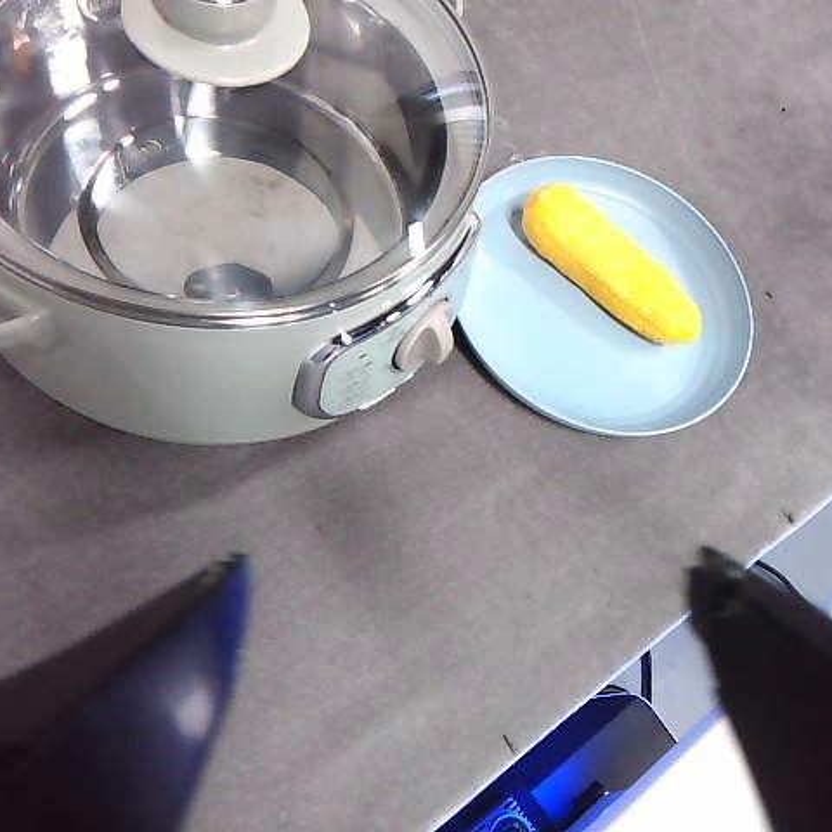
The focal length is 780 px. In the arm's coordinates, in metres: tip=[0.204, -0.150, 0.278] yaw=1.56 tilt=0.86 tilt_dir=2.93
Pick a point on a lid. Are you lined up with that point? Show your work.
Lid: at (390, 104)
Going straight down, the gripper lands at: (347, 738)
Offset right in the picture ≈ -0.004 m
Offset up in the picture ≈ 0.295 m
Picture right, in the arm's axes = (cos(yaw), sin(yaw)) = (cos(1.56), sin(1.56)) = (0.011, 1.000)
Picture up, in the arm's axes = (-sin(yaw), cos(yaw)) = (-1.000, 0.011)
Move = offset right · picture right + offset up · picture up = -0.004 · (0.011, 1.000) + 0.295 · (-1.000, 0.011) = (-0.295, -0.001) m
New position = tip + move = (0.204, -0.150) + (-0.295, -0.001) = (-0.091, -0.151) m
Length of the move = √((-0.295)² + (-0.001)²) = 0.295 m
Lined up (within 0.02 m)? 0.295 ≥ 0.02, so no
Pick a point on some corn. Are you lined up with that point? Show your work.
Corn: at (612, 260)
Going straight down, the gripper lands at: (347, 738)
Offset right in the picture ≈ 0.141 m
Offset up in the picture ≈ 0.270 m
Picture right, in the arm's axes = (cos(yaw), sin(yaw)) = (cos(1.56), sin(1.56)) = (0.011, 1.000)
Picture up, in the arm's axes = (-sin(yaw), cos(yaw)) = (-1.000, 0.011)
Move = offset right · picture right + offset up · picture up = 0.141 · (0.011, 1.000) + 0.270 · (-1.000, 0.011) = (-0.268, 0.144) m
New position = tip + move = (0.204, -0.150) + (-0.268, 0.144) = (-0.064, -0.006) m
Length of the move = √((-0.268)² + 0.144²) = 0.304 m
Lined up (within 0.02 m)? 0.304 ≥ 0.02, so no
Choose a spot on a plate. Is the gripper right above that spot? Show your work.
Plate: at (597, 371)
Going straight down, the gripper lands at: (347, 738)
Offset right in the picture ≈ 0.136 m
Offset up in the picture ≈ 0.205 m
Picture right, in the arm's axes = (cos(yaw), sin(yaw)) = (cos(1.56), sin(1.56)) = (0.011, 1.000)
Picture up, in the arm's axes = (-sin(yaw), cos(yaw)) = (-1.000, 0.011)
Move = offset right · picture right + offset up · picture up = 0.136 · (0.011, 1.000) + 0.205 · (-1.000, 0.011) = (-0.204, 0.138) m
New position = tip + move = (0.204, -0.150) + (-0.204, 0.138) = (0.000, -0.012) m
Length of the move = √((-0.204)² + 0.138²) = 0.246 m
Lined up (within 0.02 m)? 0.246 ≥ 0.02, so no
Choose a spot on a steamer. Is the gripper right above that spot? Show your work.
Steamer: at (165, 371)
Going straight down, the gripper lands at: (347, 738)
Offset right in the picture ≈ -0.088 m
Offset up in the picture ≈ 0.127 m
Picture right, in the arm's axes = (cos(yaw), sin(yaw)) = (cos(1.56), sin(1.56)) = (0.011, 1.000)
Picture up, in the arm's axes = (-sin(yaw), cos(yaw)) = (-1.000, 0.011)
Move = offset right · picture right + offset up · picture up = -0.088 · (0.011, 1.000) + 0.127 · (-1.000, 0.011) = (-0.128, -0.087) m
New position = tip + move = (0.204, -0.150) + (-0.128, -0.087) = (0.076, -0.237) m
Length of the move = √((-0.128)² + (-0.087)²) = 0.155 m
Lined up (within 0.02 m)? 0.155 ≥ 0.02, so no
